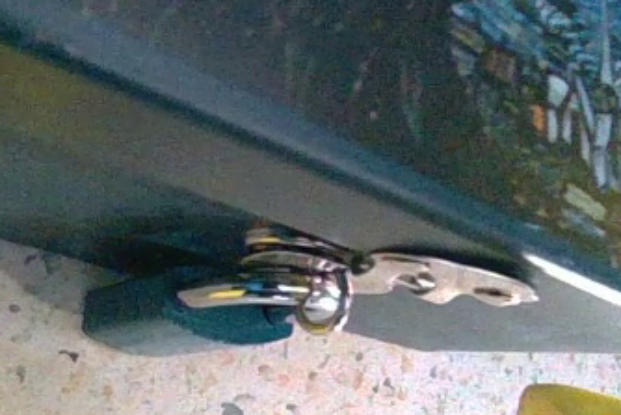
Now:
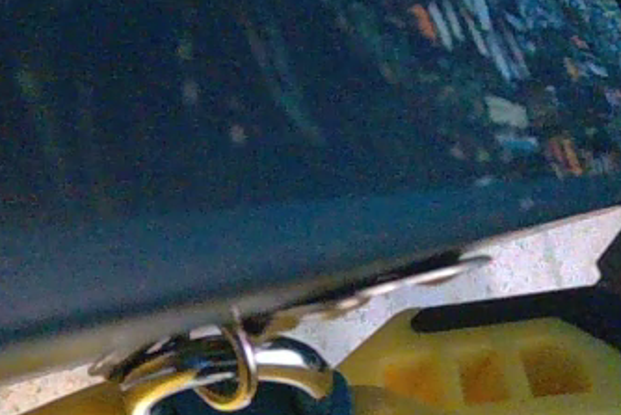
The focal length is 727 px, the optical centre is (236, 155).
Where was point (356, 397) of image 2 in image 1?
on the gripper
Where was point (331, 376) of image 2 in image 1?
moved
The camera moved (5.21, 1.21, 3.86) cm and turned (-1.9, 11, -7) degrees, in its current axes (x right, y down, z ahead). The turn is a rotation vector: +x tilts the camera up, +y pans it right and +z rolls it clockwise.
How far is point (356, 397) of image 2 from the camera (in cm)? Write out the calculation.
Same point in image 1: it moves with the camera, so can't triangulate
Depth: about 8.4 cm
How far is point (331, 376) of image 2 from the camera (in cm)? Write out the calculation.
Same point in image 1: it moved, so can't triangulate
Depth: about 8.2 cm
